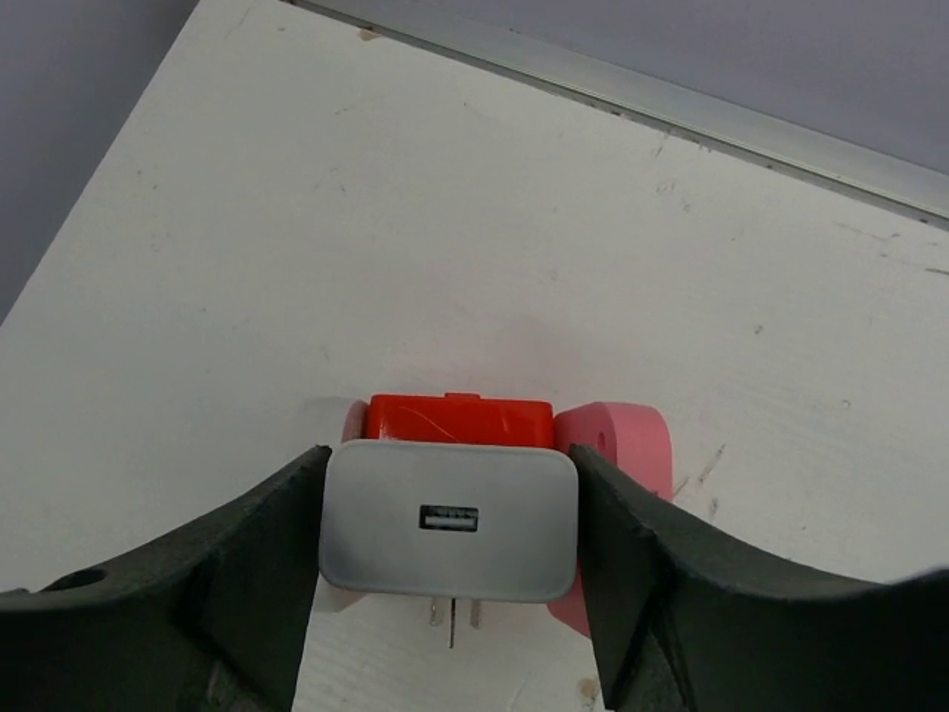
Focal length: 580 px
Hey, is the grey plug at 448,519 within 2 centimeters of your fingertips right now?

No.

